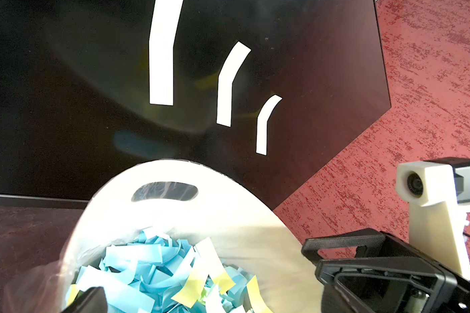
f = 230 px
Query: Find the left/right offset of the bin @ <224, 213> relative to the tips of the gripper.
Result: Looks like 1.3 cm to the right.
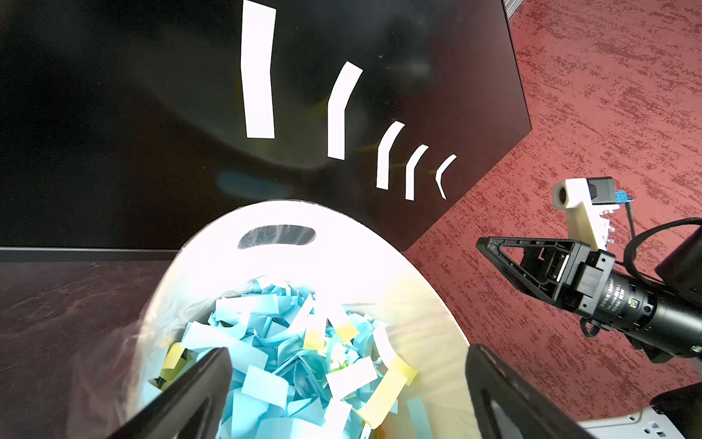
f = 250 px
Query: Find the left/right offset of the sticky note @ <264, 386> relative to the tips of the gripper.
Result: Looks like 6.3 cm to the left.
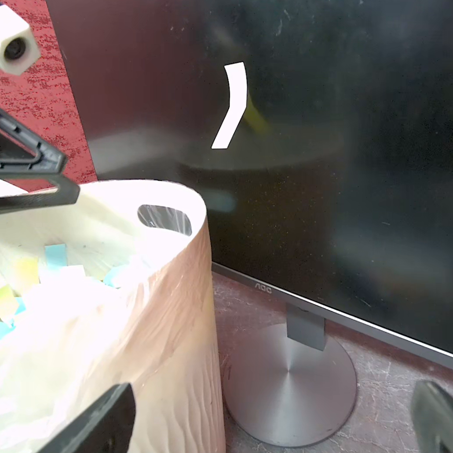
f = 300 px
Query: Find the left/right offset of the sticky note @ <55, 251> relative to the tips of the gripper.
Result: Looks like 25.2 cm to the left.
